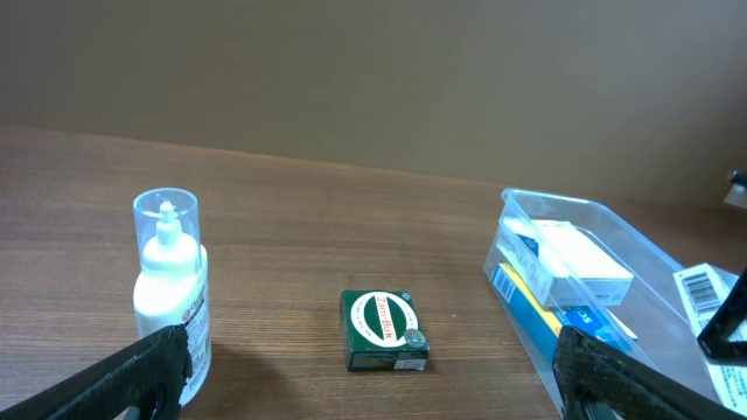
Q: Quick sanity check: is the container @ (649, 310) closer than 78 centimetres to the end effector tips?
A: Yep.
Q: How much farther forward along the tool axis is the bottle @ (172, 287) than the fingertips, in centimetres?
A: Approx. 8.7 centimetres.
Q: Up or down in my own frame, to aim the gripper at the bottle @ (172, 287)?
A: Down.
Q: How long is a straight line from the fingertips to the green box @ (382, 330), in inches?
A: Approx. 8.2 inches.
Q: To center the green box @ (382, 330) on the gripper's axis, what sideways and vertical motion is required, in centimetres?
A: 0.5 centimetres to the right; 14.2 centimetres down.
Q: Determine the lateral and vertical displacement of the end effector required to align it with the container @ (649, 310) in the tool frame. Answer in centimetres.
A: 25.9 centimetres to the right; 16.8 centimetres down.
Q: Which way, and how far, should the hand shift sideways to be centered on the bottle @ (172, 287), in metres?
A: 0.105 metres to the left.
